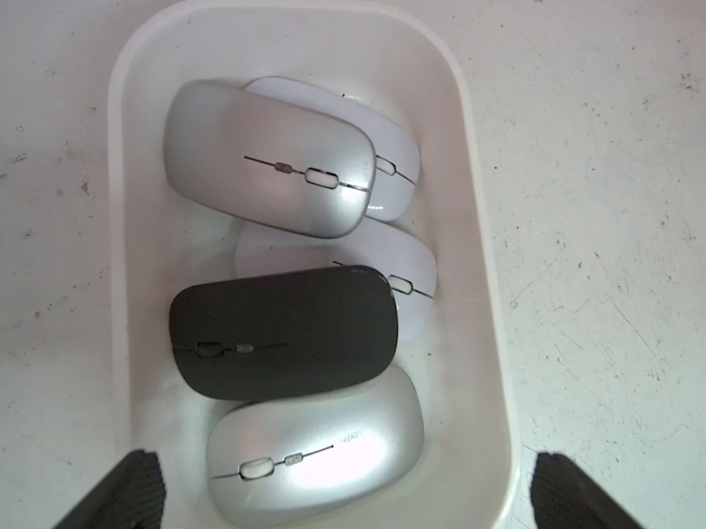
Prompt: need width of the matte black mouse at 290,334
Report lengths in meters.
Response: ~0.056 meters

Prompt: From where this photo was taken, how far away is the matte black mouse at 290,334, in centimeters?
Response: ~20.0 centimeters

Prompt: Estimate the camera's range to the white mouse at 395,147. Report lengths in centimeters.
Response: ~24.2 centimeters

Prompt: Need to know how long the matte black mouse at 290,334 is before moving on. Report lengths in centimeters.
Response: ~11.0 centimeters

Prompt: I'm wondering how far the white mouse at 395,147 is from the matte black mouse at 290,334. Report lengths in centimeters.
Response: ~11.3 centimeters

